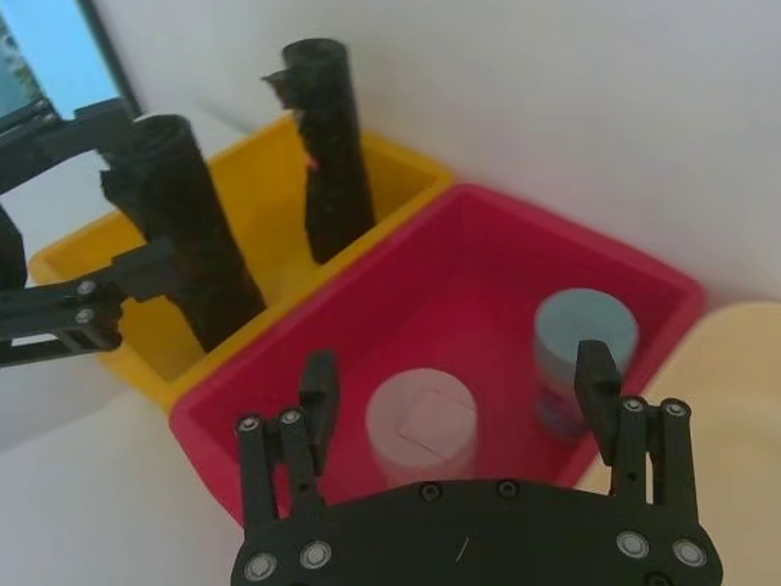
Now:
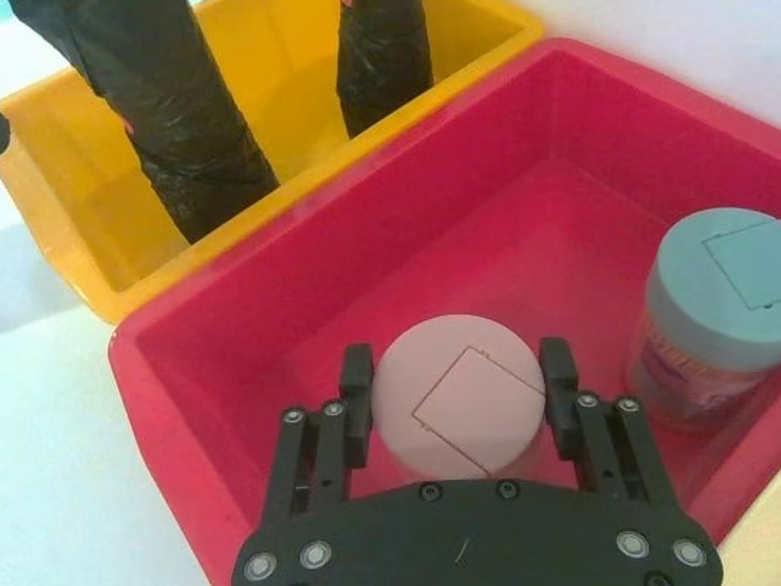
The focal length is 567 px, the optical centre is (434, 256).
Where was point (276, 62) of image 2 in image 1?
[250, 207]
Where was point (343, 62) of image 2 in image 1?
[310, 208]
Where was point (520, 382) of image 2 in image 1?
[457, 401]
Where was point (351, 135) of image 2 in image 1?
[319, 261]
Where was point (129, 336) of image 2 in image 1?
[184, 413]
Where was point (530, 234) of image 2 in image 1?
[457, 322]
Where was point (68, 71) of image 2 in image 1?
[96, 226]
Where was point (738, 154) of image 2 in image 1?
[585, 254]
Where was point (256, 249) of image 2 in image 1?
[268, 343]
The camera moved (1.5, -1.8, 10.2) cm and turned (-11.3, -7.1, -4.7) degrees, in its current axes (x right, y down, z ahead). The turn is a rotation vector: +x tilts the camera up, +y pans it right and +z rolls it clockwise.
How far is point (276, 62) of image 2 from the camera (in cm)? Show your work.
Same point in image 1: (250, 207)
Lens distortion: small
Corrected for the turn = (250, 207) rotated by (11.3, 7.1, 4.7) degrees = (329, 82)
Parallax in x = 329 − 276 = 53 px
Pixels from centre = 329 − 434 = -105 px
Depth = (focal length × move right − pixels from centre × move ahead) ÷ parallax = (567 × 1.5 − (-105) × 10.2) ÷ 53 = (850.5 − (-1071)) ÷ 53 = 1921.5 ÷ 53 = 36.3 cm
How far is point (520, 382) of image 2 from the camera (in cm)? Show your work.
Same point in image 1: (457, 401)
Lens distortion: small
Corrected for the turn = (457, 401) rotated by (11.3, 7.1, 4.7) degrees = (519, 291)
Parallax in y = 291 − 382 = -91 px
Pixels from centre = 291 − 256 = 35 px
Depth = (focal length × move down − pixels from centre × move ahead) ÷ parallax = (567 × (-1.8) − 35 × 10.2) ÷ (-91) = (-1020.6 − 357) ÷ (-91) = -1377.6 ÷ (-91) = 15.1 cm
